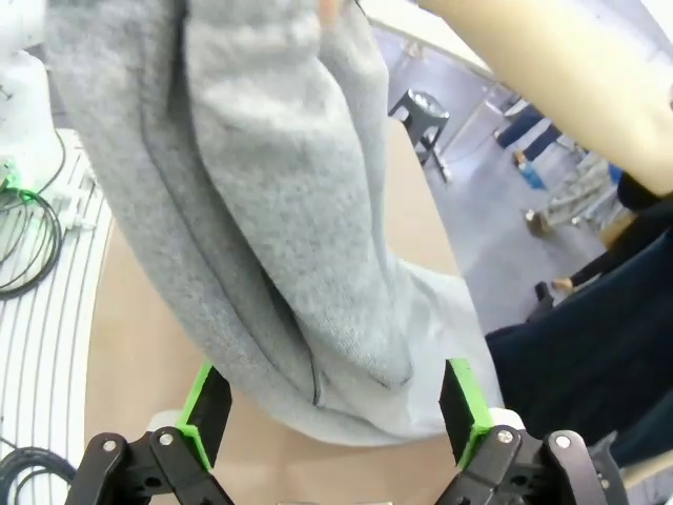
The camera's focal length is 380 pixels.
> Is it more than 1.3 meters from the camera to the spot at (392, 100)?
Yep.
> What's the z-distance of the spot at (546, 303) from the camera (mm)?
The spot at (546, 303) sits about 2094 millimeters away.
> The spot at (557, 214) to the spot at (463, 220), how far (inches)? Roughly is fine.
Approximately 34 inches.
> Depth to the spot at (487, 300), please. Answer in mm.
Approximately 2035 millimeters.
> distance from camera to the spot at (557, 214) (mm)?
2530 millimeters.
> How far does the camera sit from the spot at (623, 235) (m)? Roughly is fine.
Approximately 2.01 meters.
